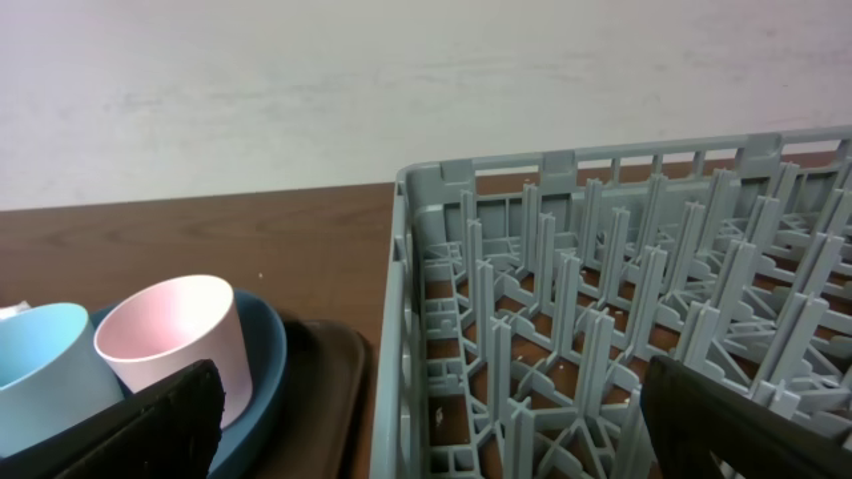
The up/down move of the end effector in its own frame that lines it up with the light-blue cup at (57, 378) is 4 in down.
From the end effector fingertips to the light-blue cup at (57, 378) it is 9 in.
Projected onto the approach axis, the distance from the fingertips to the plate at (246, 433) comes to 4 in.
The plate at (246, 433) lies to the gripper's left.
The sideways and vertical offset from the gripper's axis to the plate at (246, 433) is 4 in left and 5 in down.
